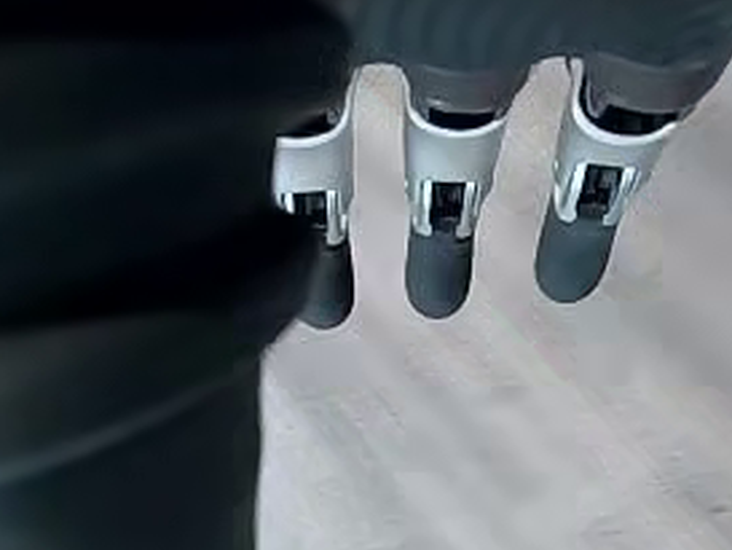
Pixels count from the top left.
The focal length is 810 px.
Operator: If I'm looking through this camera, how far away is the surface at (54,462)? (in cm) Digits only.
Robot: 5.3
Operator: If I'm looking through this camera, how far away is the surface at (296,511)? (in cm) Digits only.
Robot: 69.5
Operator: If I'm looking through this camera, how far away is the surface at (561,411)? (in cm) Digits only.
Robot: 59.9
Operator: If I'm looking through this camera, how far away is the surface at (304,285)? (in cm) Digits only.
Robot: 6.9
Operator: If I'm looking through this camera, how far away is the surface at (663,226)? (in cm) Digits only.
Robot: 59.5
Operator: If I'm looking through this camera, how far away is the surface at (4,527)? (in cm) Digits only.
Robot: 5.3
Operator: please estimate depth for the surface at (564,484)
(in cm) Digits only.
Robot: 58.6
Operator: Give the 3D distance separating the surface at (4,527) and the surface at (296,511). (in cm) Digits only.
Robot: 67.0
